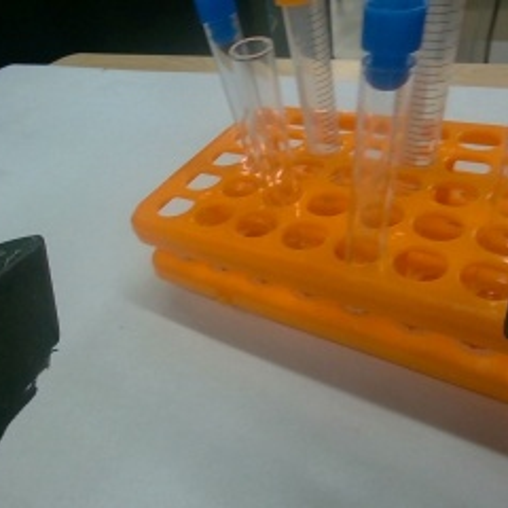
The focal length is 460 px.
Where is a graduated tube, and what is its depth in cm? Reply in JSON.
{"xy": [252, 51], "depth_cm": 15.9}
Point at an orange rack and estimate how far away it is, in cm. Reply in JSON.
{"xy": [411, 307], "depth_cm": 15.2}
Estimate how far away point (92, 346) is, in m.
0.222
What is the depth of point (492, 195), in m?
0.178
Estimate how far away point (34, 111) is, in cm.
49.2
